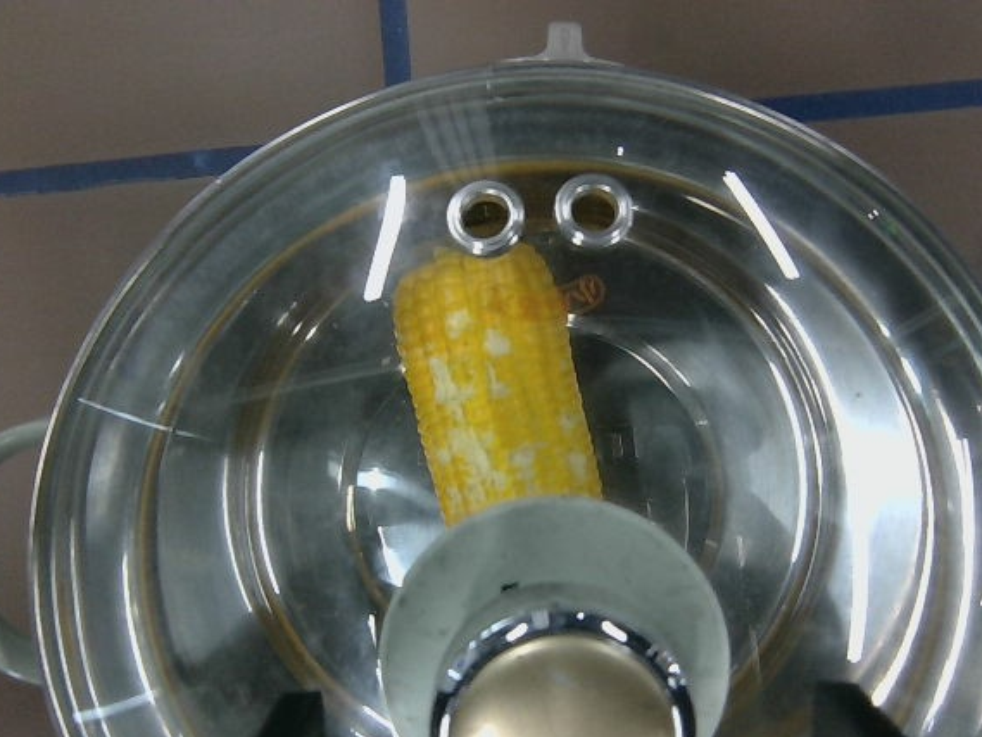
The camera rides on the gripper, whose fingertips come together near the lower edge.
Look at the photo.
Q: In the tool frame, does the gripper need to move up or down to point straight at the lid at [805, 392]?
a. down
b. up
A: b.
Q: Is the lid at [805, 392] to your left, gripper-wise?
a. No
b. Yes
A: a.
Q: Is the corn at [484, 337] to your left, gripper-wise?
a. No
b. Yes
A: b.
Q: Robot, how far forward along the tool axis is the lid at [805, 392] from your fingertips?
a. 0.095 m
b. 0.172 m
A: a.
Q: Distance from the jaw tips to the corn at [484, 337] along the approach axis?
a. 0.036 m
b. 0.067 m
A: b.
